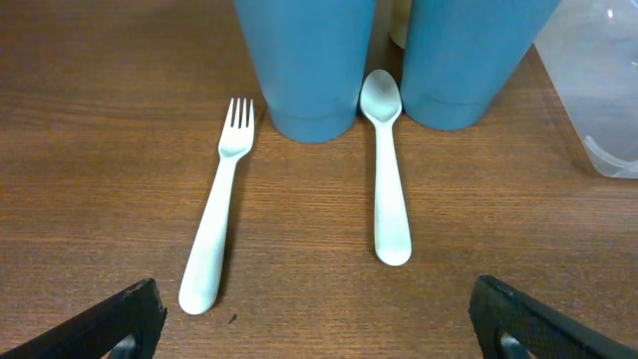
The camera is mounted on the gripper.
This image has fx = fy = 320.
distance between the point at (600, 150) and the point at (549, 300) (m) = 0.115
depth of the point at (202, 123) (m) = 0.265
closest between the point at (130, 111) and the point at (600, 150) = point at (600, 150)
